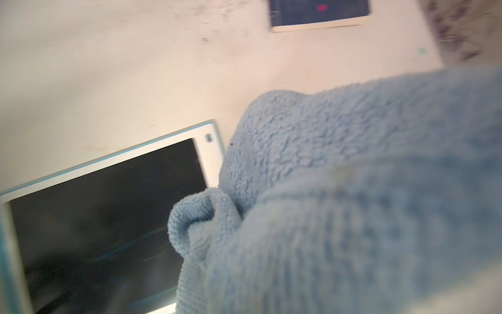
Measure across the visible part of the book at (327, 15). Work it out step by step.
Actual size ≈ 13.5 cm
Edges: (270, 15), (368, 15)
Size in the image = 368 − 270 = 98 px
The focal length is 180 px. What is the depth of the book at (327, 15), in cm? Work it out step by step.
Depth = focal length × actual size / size in the image = 180 × 13.5 / 98 = 24.8 cm
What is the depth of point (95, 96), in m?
0.221
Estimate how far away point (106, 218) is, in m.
0.212
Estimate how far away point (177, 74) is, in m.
0.229
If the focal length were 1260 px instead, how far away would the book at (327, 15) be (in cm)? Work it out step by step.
Depth = focal length × actual size / size in the image = 1260 × 13.5 / 98 = 173.6 cm
